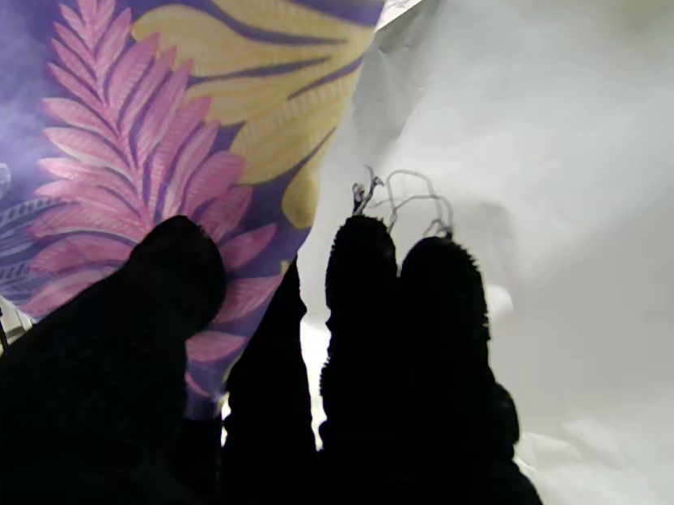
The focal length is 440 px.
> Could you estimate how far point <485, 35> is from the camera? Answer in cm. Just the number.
62.5
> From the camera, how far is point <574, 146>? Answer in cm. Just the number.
60.7
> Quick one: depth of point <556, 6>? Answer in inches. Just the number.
23.2
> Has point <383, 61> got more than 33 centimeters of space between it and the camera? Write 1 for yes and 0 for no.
1
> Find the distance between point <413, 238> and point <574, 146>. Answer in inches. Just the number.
9.1
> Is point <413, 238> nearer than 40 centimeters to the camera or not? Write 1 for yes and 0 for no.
0
